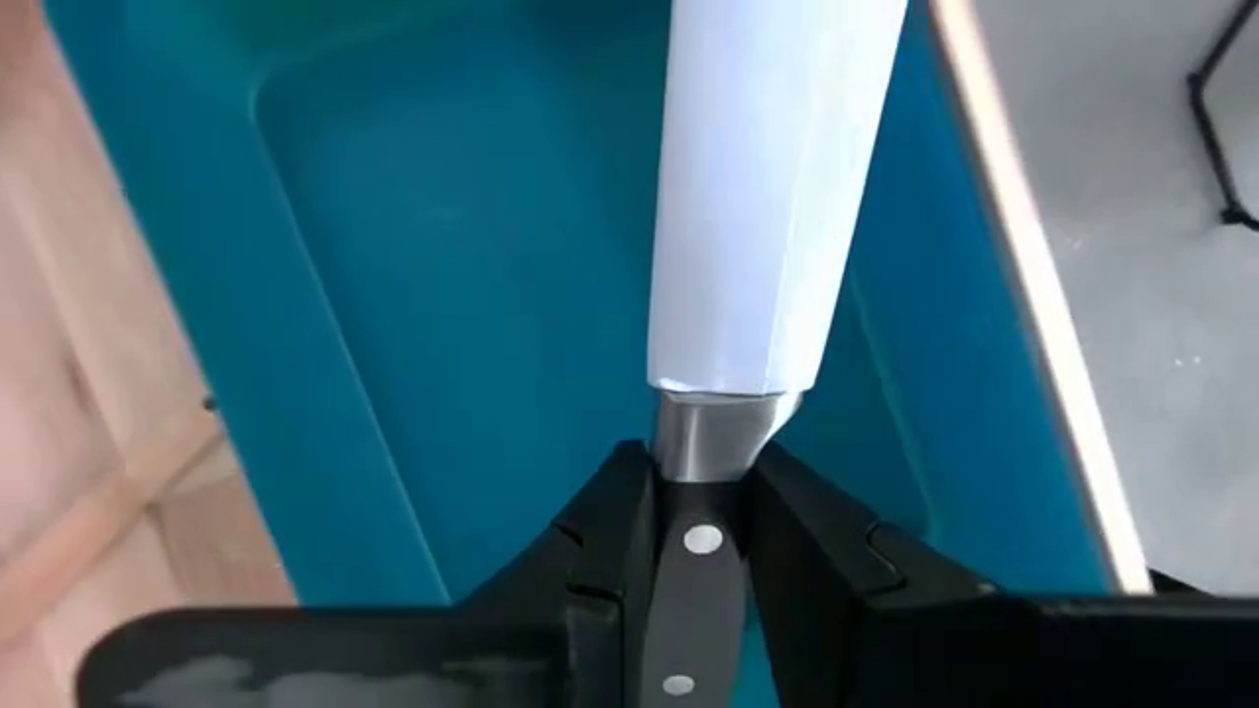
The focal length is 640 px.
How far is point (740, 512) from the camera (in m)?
0.095
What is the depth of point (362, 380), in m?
0.207
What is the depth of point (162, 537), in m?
0.203
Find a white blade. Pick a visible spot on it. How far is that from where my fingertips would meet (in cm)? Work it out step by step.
Where the fingertips would meet: at (704, 462), depth ≈ 10.9 cm
White blade: at (779, 61), depth ≈ 7.4 cm
Forward = object depth − fingertip depth = 7.4 − 10.9 = -3.5 cm
Right of the fingertips ≈ 0.5 cm
Down from the fingertips ≈ -5.3 cm
Distance = √(forward² + right² + down²) = √((-3.5)² + 0.5² + (-5.3)²) = 6.4 cm
